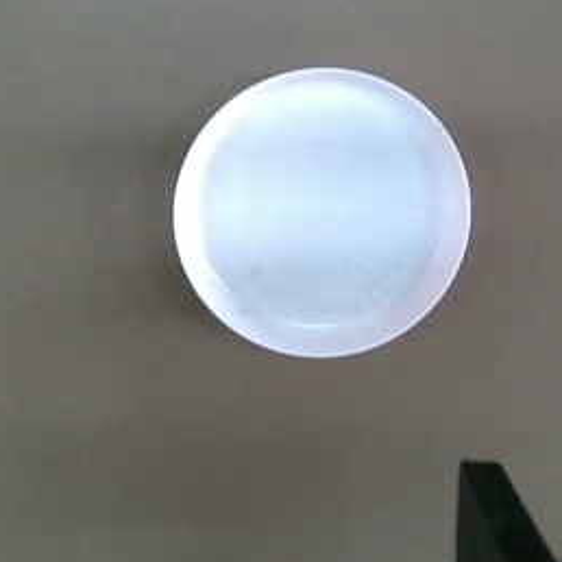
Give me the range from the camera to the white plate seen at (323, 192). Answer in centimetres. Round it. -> 54
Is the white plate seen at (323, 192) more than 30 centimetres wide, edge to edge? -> no
